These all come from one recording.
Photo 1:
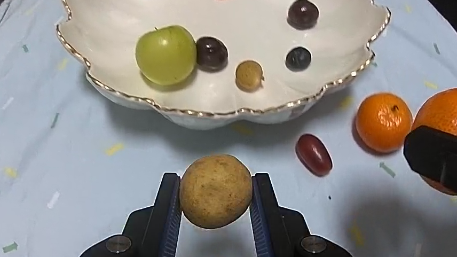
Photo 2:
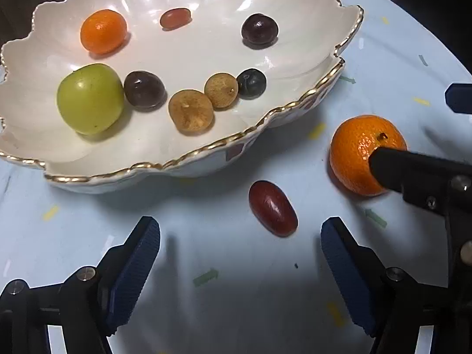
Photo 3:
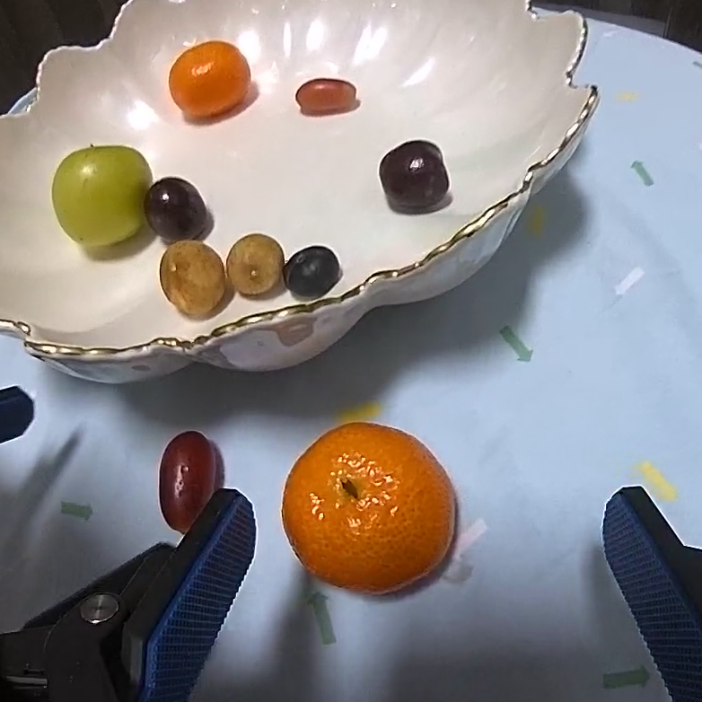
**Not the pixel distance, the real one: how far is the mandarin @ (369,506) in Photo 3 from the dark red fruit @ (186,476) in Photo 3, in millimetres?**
Approx. 68 mm.

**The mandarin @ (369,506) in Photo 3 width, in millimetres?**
Approx. 46 mm.

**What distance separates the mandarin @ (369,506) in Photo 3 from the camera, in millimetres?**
Approx. 130 mm.

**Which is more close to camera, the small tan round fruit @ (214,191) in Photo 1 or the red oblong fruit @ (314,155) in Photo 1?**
The small tan round fruit.

